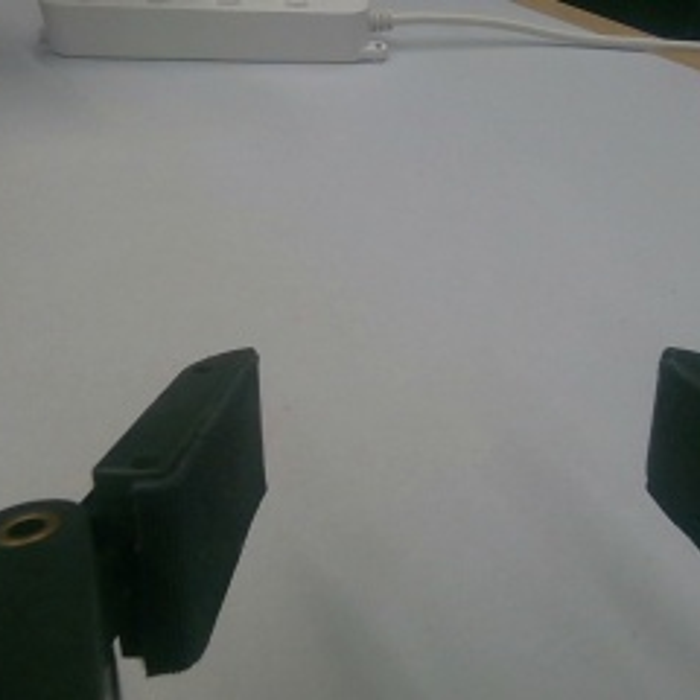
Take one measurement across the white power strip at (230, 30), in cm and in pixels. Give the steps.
Actual size ≈ 20.0 cm
Endpoints: (45, 30), (368, 30)
Size in the image = 368 - 45 = 323 px
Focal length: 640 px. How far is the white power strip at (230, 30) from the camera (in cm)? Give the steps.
Distance from the camera = focal length · actual size / size in the image = 640 · 20.0 / 323 = 39.6 cm
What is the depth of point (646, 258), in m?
0.274
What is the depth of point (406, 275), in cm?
25.4
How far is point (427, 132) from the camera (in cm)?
34.7
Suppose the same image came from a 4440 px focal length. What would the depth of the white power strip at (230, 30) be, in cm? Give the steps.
Distance from the camera = focal length · actual size / size in the image = 4440 · 20.0 / 323 = 274.9 cm
